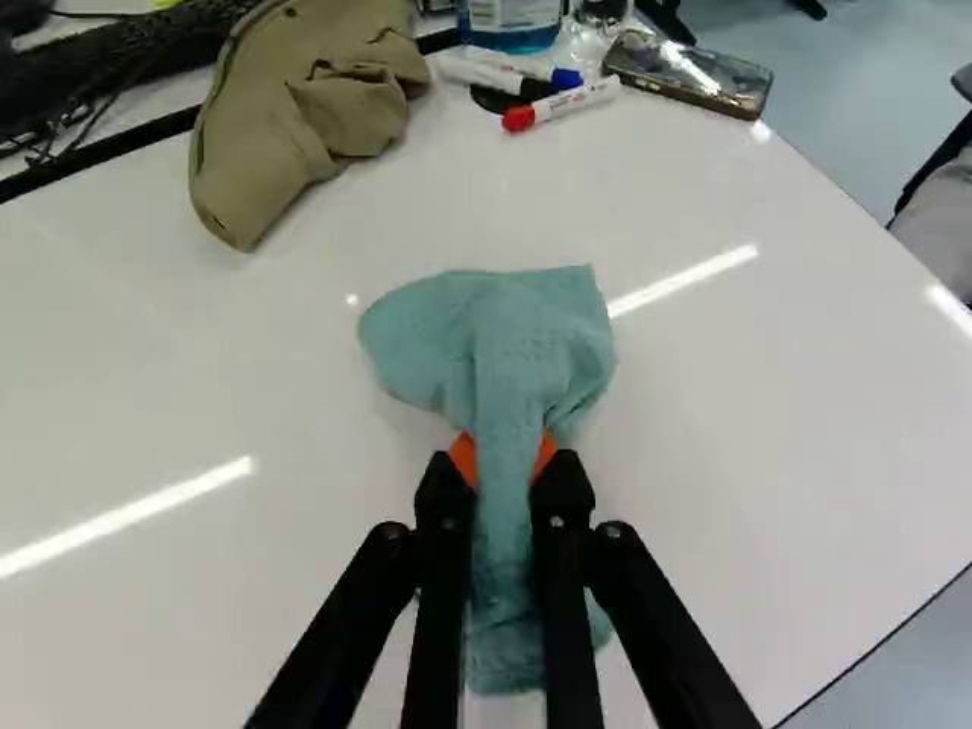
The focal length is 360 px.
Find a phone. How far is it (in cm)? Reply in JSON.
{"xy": [691, 76], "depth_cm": 34.9}
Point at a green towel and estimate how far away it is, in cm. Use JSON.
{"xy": [509, 357], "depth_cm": 14.2}
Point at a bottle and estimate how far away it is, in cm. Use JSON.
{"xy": [512, 20], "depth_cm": 35.0}
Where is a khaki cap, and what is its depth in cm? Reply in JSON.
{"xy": [310, 100], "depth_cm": 29.3}
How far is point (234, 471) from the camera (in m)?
0.221
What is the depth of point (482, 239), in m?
0.288
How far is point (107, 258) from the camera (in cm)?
28.5
